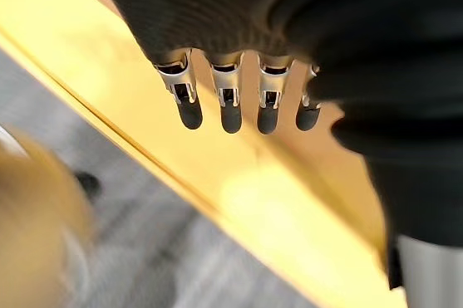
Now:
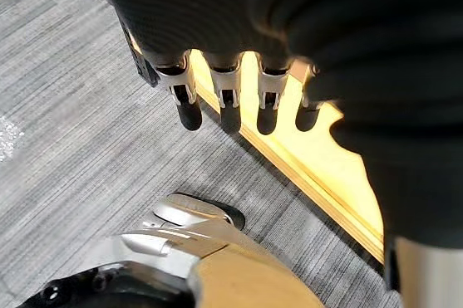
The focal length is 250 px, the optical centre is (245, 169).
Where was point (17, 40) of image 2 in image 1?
out of view
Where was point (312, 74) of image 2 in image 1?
on the gripper
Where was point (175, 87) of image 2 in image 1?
on the gripper
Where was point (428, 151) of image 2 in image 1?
on the gripper
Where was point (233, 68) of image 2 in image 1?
on the gripper
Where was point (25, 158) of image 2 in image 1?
out of view
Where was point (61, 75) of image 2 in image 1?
out of view
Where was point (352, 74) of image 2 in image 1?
on the gripper
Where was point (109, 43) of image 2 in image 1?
out of view
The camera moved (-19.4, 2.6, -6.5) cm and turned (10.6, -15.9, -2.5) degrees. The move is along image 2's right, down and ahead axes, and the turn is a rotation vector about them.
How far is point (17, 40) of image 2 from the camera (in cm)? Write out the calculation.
In image 1: out of view, so can't triangulate
Depth by eye: about 61.6 cm
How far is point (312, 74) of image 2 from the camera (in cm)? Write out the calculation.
In image 1: it moves with the camera, so can't triangulate
Depth by eye: about 7.0 cm
